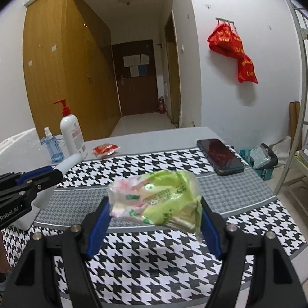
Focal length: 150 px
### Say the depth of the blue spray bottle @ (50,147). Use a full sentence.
The range from the camera to the blue spray bottle @ (50,147) is 15.7 in.

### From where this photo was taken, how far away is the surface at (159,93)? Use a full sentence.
The distance between the lens and the surface at (159,93) is 141.6 in.

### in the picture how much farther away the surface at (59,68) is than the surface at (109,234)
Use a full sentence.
The depth gap between the surface at (109,234) and the farther surface at (59,68) is 32.5 in.

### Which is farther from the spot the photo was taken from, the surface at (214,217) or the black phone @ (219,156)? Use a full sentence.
Between the surface at (214,217) and the black phone @ (219,156), the greater distance from the camera belongs to the black phone @ (219,156).

